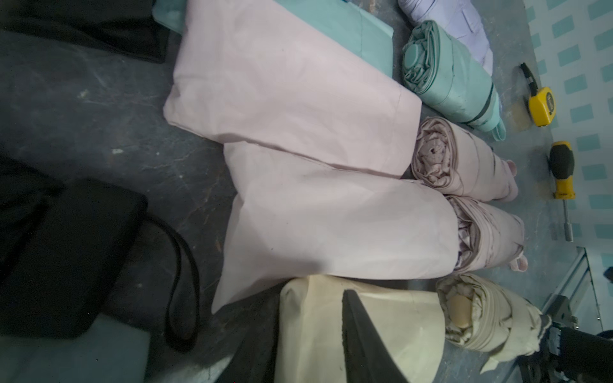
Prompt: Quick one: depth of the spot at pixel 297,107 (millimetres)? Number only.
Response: 137

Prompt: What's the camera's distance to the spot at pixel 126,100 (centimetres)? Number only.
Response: 11

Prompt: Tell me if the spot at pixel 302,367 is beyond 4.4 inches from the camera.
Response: No.

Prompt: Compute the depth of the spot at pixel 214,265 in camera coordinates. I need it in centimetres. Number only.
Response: 12

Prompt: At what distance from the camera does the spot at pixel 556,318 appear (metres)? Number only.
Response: 0.32

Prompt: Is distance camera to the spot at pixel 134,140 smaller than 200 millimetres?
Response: Yes.

